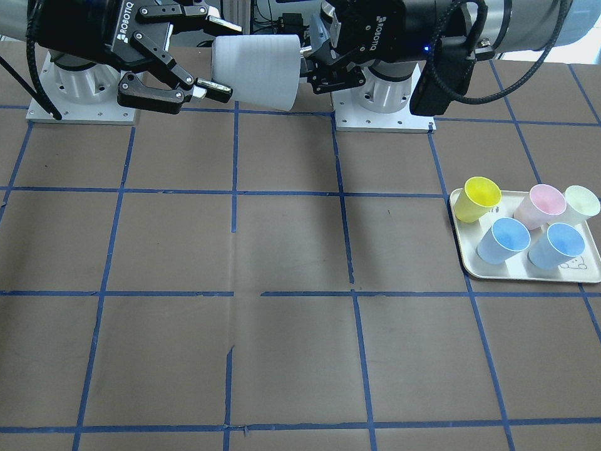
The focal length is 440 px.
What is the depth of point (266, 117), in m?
1.088
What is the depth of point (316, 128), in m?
1.076
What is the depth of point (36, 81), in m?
1.101
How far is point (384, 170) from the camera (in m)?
1.022
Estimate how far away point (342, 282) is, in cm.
87.4
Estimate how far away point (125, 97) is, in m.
0.399
